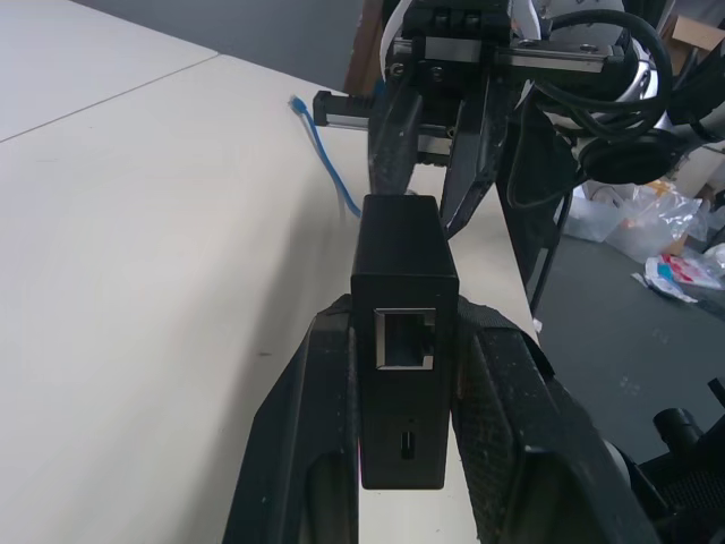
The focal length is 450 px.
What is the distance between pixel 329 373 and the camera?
6.7 centimetres

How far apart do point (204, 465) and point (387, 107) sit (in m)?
0.15

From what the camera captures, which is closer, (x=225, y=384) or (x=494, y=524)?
(x=494, y=524)

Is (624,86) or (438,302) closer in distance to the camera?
(438,302)

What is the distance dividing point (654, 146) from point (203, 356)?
326mm

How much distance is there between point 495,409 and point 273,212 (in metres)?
0.28

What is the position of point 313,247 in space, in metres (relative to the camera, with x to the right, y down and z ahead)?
(-0.033, -0.018, 0.304)

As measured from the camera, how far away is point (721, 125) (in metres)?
0.29

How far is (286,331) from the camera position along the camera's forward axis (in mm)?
236

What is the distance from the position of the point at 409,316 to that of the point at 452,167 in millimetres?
79

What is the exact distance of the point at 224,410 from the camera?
189mm

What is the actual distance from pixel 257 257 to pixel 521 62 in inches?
7.15

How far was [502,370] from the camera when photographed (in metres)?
0.07

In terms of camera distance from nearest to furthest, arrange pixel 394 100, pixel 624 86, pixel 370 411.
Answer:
pixel 370 411
pixel 394 100
pixel 624 86

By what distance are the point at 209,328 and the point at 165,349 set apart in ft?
0.08

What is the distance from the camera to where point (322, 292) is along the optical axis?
0.27 metres

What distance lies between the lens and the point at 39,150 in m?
0.30

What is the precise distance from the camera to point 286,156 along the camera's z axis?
0.41m

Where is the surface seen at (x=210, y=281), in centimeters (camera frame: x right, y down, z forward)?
(-8.5, 0.4, 24.8)

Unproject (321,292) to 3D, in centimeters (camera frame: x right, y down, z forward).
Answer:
(-2.5, 1.2, 27.0)

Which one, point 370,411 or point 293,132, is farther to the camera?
point 293,132

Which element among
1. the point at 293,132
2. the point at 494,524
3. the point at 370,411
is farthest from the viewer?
the point at 293,132

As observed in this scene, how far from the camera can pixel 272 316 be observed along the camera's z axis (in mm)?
242
